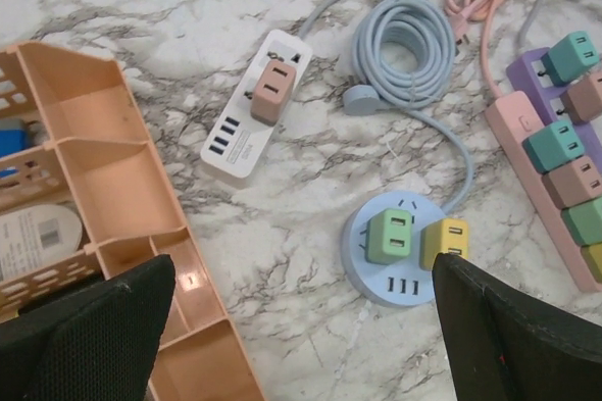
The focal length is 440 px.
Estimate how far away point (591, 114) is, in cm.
46.7
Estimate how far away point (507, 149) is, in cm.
48.7
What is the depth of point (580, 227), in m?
0.437
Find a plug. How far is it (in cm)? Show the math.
Pixel: (446, 233)
Endpoints: (421, 244), (467, 244)
Size in the image = 467 − 421 = 46 px
Real size ≈ 4.0 cm
Distance = focal length × real size ÷ size in the image = 440 × 4.0 ÷ 46 = 38.3 cm
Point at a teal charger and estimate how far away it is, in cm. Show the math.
Pixel: (554, 148)
Endpoints: (543, 127), (562, 165)
Size in the image = √((562 − 543)² + (165 − 127)²) = 42 px
Real size ≈ 4.1 cm
Distance = focal length × real size ÷ size in the image = 440 × 4.1 ÷ 42 = 43.0 cm
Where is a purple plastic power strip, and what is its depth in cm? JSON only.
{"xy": [536, 85], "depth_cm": 49.2}
